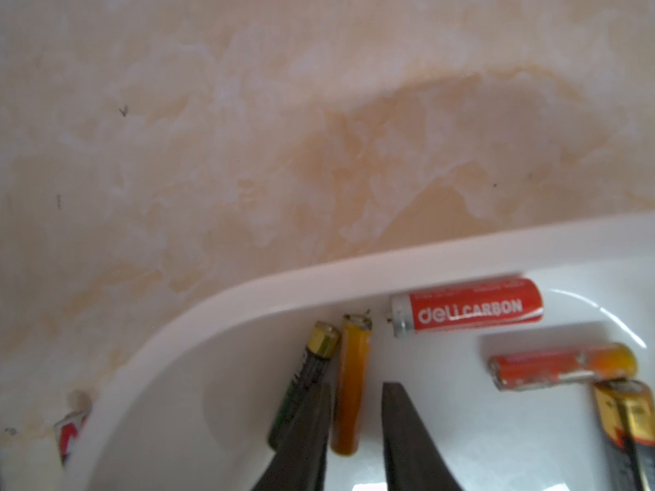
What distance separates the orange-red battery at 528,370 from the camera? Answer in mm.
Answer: About 94 mm.
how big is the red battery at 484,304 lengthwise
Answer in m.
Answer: About 0.050 m.
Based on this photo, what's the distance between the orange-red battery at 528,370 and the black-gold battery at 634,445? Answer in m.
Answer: About 0.036 m.
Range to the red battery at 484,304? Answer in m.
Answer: About 0.093 m.
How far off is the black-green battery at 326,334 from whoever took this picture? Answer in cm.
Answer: About 10.2 cm.
